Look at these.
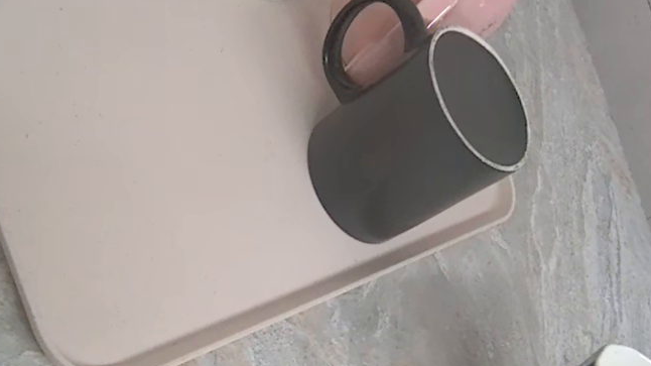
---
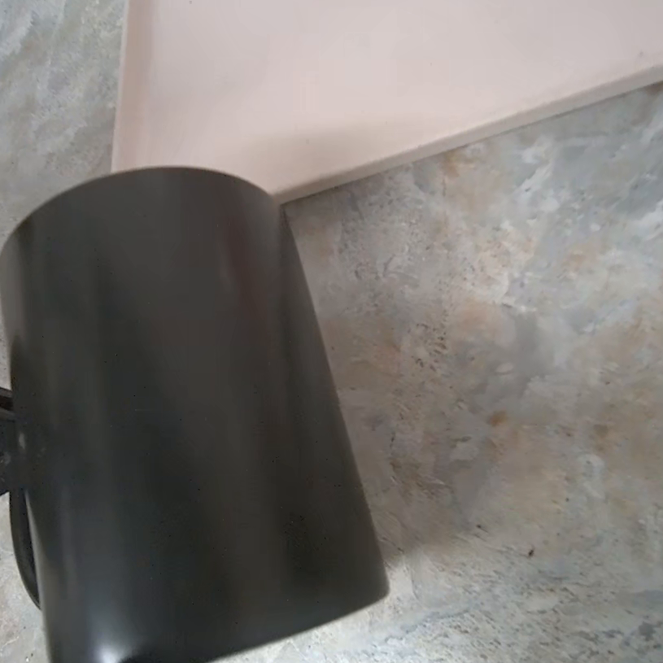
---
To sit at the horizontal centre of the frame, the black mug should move right.
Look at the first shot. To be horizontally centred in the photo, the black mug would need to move left.
